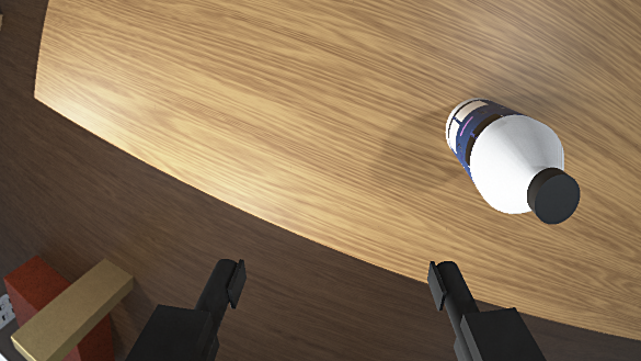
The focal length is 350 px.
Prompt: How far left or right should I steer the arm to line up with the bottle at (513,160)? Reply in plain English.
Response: 10.9 cm to the right, more or less.

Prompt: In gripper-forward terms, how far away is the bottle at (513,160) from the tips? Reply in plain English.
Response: The bottle at (513,160) is 5.0 cm ahead.

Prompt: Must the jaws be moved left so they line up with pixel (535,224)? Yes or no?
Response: no

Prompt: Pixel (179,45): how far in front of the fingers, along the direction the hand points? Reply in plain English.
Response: 25.4 cm forward.

